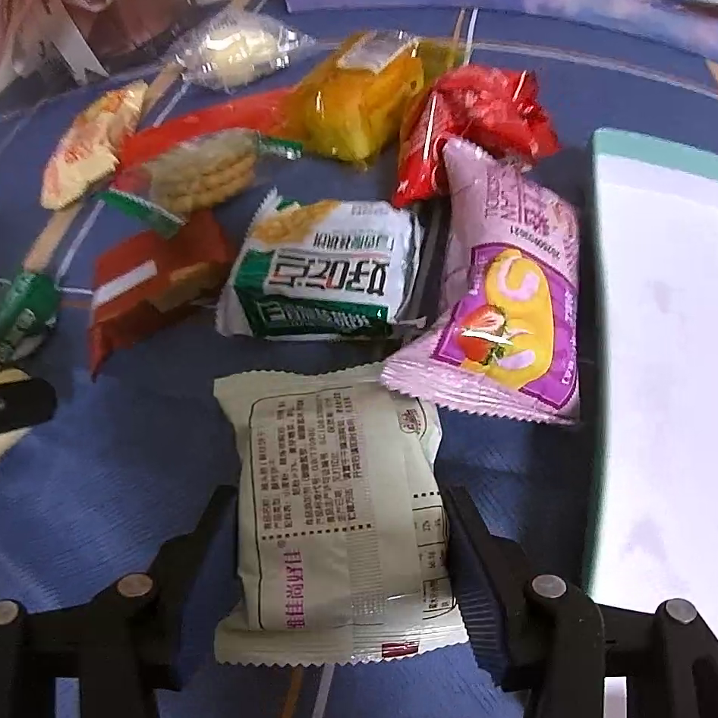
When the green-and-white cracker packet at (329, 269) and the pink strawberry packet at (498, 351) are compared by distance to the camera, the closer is the pink strawberry packet.
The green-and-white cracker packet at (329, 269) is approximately 6.4cm in width.
